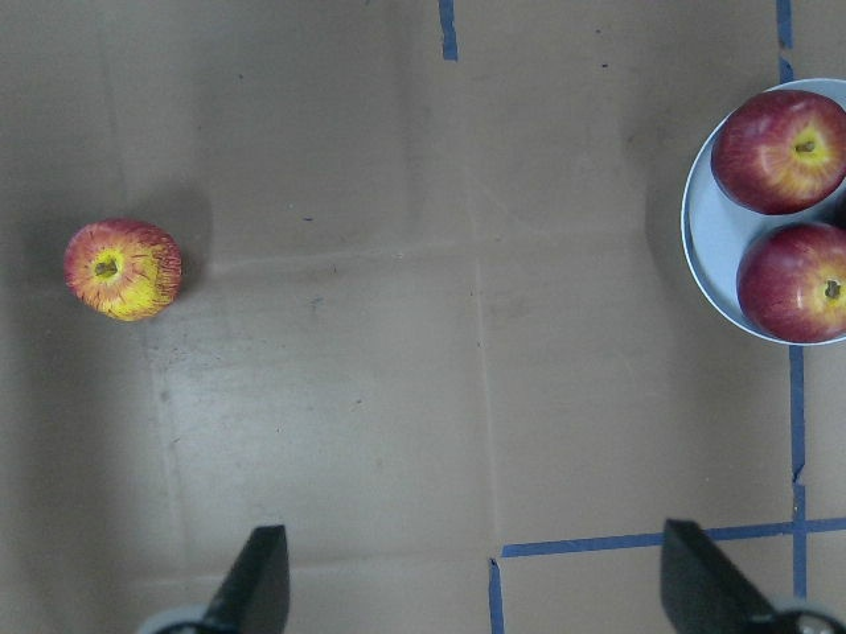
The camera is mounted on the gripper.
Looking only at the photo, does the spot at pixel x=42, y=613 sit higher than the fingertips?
no
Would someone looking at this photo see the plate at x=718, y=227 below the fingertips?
no
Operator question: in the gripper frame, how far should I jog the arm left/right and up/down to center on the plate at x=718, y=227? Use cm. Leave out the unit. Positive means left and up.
-19.5, 9.4
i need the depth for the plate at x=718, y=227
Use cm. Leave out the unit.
43.9
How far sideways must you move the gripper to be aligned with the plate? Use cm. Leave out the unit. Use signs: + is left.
-19.5
